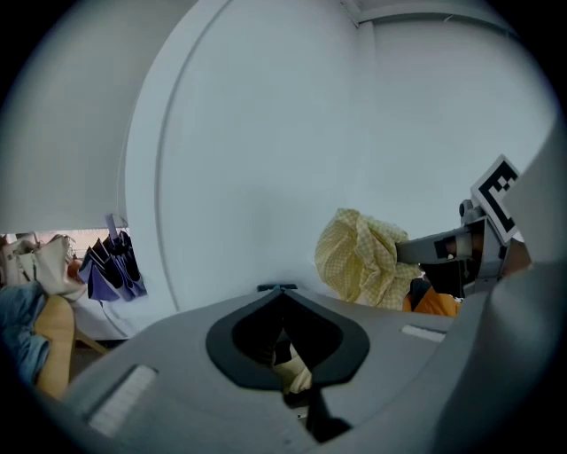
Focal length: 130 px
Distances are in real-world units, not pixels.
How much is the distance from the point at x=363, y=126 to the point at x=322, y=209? 25.5 inches
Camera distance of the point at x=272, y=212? 24.6 inches
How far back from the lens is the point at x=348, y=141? 29.9 inches
